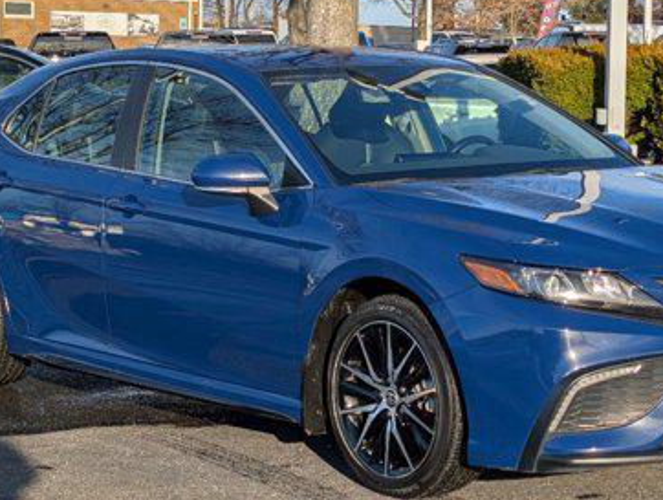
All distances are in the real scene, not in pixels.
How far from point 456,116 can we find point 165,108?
3.94 ft

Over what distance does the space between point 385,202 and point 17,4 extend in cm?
6540

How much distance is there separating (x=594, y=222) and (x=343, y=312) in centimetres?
97

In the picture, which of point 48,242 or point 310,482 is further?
point 48,242

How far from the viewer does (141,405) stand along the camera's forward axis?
7.69 metres

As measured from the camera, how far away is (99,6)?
71.1 meters

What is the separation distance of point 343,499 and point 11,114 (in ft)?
9.73

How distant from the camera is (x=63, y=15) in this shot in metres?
70.4

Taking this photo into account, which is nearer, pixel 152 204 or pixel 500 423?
pixel 500 423

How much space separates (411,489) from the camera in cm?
579

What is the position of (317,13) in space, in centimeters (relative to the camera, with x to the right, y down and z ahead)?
(-15, -250, 1811)

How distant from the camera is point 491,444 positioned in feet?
18.0

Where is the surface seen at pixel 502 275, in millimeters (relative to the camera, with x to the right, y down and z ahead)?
(552, 83, 5494)

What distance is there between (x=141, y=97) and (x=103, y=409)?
1426 millimetres

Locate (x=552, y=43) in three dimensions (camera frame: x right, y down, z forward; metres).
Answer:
(4.52, -4.25, 34.90)

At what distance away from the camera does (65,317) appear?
7299 millimetres

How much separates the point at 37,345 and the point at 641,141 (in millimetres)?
12299

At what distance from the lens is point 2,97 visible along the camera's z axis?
8.15 m

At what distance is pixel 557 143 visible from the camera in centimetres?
703

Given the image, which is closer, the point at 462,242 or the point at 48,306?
the point at 462,242

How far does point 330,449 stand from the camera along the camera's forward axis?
6653 mm
